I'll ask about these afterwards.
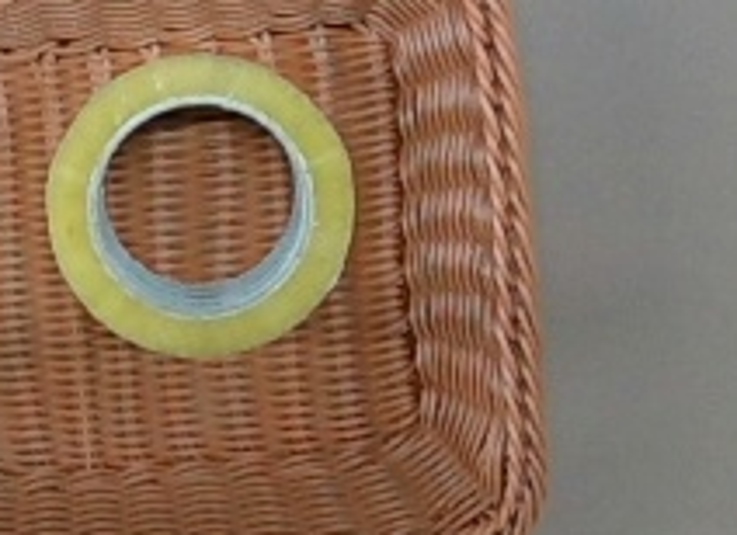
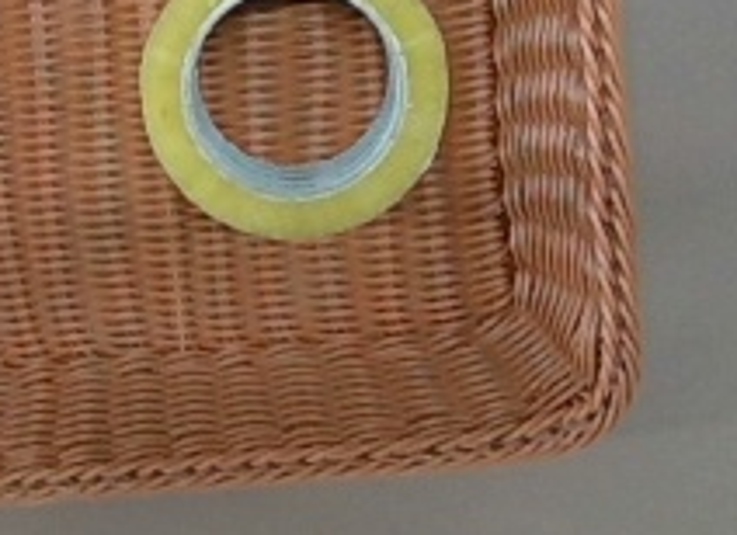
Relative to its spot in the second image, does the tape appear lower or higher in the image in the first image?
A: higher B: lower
B: lower
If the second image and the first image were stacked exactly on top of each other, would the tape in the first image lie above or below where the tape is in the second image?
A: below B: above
A: below
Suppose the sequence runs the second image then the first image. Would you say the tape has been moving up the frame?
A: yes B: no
B: no
